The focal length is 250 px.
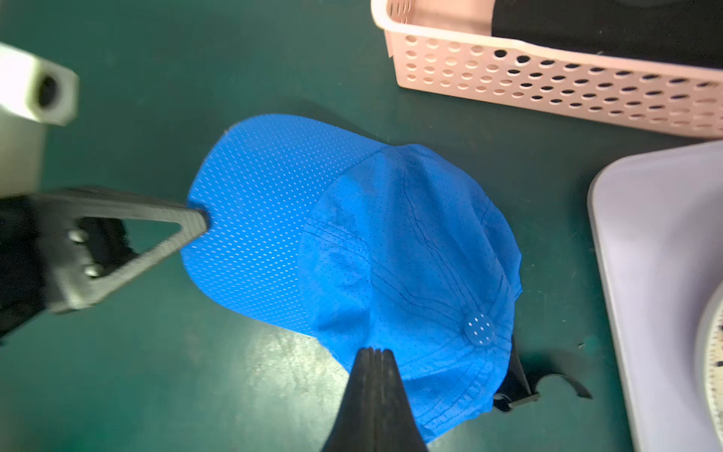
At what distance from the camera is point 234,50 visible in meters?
0.278

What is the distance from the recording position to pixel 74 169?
0.294m

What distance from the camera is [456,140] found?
0.789 feet

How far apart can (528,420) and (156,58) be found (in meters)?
0.509

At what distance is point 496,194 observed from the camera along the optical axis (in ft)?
0.760

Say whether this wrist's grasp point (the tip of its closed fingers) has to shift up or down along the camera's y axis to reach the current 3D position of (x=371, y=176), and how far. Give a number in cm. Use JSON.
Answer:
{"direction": "up", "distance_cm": 7.9}

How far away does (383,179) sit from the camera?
17.3 centimetres

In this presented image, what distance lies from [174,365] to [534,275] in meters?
0.359

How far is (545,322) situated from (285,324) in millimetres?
221

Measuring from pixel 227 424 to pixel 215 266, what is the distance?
0.544 feet

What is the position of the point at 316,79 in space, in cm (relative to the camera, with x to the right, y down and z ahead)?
(-5.6, -13.5, 26.3)

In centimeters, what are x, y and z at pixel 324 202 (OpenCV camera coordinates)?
(-3.3, -1.2, 18.3)

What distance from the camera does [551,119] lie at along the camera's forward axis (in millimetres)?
231

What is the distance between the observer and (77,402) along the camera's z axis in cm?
27.2

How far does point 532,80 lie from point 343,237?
0.179 m

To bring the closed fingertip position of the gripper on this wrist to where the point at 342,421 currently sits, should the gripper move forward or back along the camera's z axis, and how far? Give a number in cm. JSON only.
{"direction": "back", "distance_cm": 3.4}

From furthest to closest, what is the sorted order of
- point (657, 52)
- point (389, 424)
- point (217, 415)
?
point (217, 415), point (657, 52), point (389, 424)

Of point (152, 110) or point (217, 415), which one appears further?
point (152, 110)

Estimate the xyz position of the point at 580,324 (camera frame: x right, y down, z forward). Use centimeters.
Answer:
(17.8, 8.3, 21.5)

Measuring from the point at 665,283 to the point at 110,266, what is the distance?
0.401 m

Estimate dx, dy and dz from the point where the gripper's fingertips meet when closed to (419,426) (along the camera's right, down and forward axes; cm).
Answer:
(2.5, 5.0, 3.6)

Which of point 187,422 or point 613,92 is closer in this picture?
point 613,92

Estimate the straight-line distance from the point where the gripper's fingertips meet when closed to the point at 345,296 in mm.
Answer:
70

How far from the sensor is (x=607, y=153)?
22.3cm

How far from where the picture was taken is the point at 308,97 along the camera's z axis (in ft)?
0.862

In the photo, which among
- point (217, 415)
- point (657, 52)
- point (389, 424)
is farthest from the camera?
point (217, 415)

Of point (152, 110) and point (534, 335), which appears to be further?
point (152, 110)
